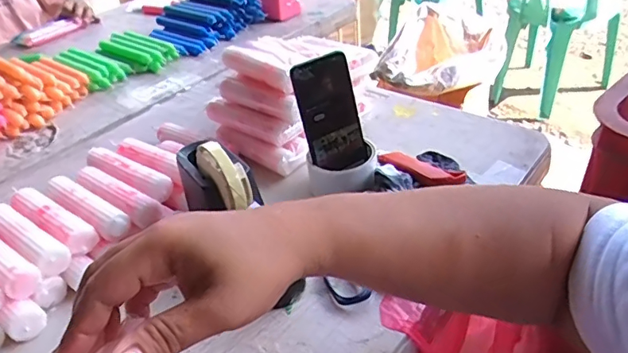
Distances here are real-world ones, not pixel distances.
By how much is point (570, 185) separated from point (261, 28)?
1654mm

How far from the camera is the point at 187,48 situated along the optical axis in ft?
3.361

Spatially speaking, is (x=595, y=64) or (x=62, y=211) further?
(x=595, y=64)

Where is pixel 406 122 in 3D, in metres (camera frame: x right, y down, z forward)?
(0.141, -0.082, 0.760)

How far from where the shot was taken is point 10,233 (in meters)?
0.525

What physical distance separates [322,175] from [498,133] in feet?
0.890

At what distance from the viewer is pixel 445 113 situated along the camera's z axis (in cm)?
75.3

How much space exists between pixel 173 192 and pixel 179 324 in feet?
1.325

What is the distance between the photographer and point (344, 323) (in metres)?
0.462

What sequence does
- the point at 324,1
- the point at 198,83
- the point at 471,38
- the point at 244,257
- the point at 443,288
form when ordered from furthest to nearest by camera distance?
the point at 471,38 > the point at 324,1 > the point at 198,83 > the point at 443,288 > the point at 244,257

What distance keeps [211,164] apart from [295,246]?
0.250 metres

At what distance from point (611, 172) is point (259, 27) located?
892 mm

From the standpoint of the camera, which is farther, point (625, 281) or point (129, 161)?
point (129, 161)

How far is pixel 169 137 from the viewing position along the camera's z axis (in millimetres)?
734

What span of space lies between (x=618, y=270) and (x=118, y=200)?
0.483m

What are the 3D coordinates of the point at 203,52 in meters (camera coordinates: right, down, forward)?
(-0.229, -0.256, 1.029)

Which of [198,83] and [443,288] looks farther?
[198,83]

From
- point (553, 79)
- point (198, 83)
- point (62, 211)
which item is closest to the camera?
point (62, 211)

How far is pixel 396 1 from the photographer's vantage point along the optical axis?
2.547m

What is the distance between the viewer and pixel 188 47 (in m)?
1.025

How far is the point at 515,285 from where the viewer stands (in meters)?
0.297

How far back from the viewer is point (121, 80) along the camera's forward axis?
3.059ft

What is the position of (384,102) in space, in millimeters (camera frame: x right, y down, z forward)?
(115, -120, 812)
